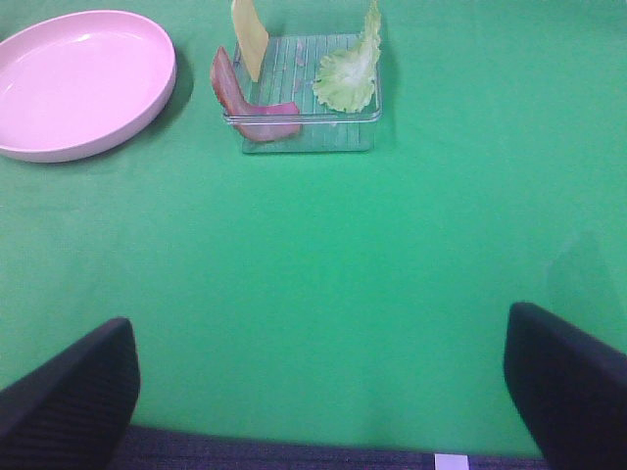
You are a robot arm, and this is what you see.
pixel [514, 170] depth estimate ... 414 mm
more remote of pixel [122, 273] and pixel [608, 72] ... pixel [608, 72]
distance from camera to pixel [191, 142] ... 460 mm
